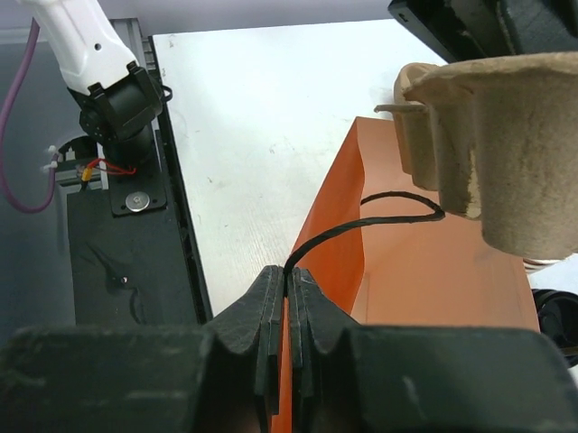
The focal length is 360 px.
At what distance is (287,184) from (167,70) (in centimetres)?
28.9

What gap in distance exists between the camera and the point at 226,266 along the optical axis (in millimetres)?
455

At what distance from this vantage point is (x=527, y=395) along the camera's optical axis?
2.9cm

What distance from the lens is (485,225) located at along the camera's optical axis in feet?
0.31

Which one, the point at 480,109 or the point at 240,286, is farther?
the point at 240,286

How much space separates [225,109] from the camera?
572 millimetres

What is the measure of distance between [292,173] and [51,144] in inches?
13.59

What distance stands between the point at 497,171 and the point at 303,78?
0.59 m

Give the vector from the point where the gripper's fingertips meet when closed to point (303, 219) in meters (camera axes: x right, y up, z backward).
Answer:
(0.026, 0.013, -0.351)

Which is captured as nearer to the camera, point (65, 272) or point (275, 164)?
point (65, 272)

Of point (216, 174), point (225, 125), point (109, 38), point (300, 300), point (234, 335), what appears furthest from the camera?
point (225, 125)

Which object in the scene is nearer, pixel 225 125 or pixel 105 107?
pixel 105 107

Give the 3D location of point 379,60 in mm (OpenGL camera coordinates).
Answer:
(179, 300, -685)

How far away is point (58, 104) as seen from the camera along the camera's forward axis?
529 millimetres

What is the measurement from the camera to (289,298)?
11.1 cm

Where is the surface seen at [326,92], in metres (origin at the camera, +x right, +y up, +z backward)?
(0.069, 0.216, -0.624)

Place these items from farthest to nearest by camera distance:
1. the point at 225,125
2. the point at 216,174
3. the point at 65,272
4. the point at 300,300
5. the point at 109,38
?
the point at 225,125 > the point at 216,174 > the point at 65,272 > the point at 109,38 > the point at 300,300

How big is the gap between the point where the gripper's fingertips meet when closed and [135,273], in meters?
0.34

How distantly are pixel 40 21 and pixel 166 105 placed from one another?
0.24 meters

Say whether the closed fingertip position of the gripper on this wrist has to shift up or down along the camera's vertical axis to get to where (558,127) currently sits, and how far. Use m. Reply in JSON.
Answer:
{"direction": "up", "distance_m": 0.036}

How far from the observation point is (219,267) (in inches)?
17.84

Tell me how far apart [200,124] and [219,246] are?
0.21m

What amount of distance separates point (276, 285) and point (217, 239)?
361 mm

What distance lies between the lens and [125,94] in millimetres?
381

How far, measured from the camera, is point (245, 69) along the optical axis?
24.38 inches

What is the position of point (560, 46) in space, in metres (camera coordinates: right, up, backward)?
(0.092, 0.057, -0.118)

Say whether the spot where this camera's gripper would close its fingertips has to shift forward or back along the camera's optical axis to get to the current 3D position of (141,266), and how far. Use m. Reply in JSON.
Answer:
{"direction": "forward", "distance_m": 0.286}
